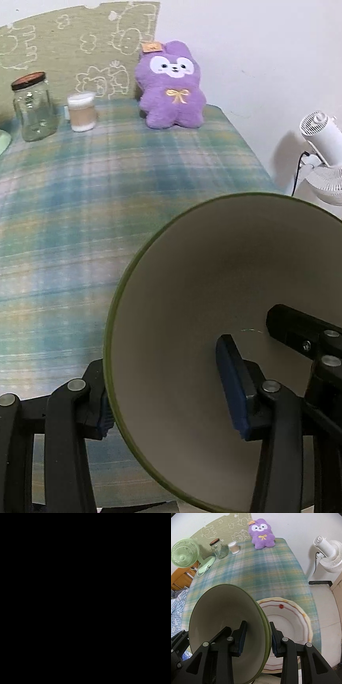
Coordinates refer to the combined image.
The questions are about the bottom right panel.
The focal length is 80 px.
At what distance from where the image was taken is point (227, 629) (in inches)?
4.62

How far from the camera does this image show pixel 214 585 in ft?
1.194

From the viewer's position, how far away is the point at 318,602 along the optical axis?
0.859m

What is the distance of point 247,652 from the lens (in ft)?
0.335

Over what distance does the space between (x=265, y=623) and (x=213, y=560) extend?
1.970 ft

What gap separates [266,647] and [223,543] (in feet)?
2.217

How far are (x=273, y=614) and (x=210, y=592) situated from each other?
162mm

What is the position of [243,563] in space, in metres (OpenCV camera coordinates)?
(-0.066, -0.178, 0.380)

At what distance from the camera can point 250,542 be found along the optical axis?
46.6 centimetres

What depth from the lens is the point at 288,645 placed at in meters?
0.062

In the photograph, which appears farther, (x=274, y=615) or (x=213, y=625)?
(x=274, y=615)

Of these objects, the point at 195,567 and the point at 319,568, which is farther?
the point at 319,568

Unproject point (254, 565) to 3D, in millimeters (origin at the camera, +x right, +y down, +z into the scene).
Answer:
(-11, -152, 353)

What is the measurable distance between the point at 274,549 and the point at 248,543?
8.37 inches

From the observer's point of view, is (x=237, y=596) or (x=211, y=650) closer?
(x=211, y=650)

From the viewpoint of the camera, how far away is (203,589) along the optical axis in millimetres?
377

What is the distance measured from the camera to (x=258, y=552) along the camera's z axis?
39.5cm
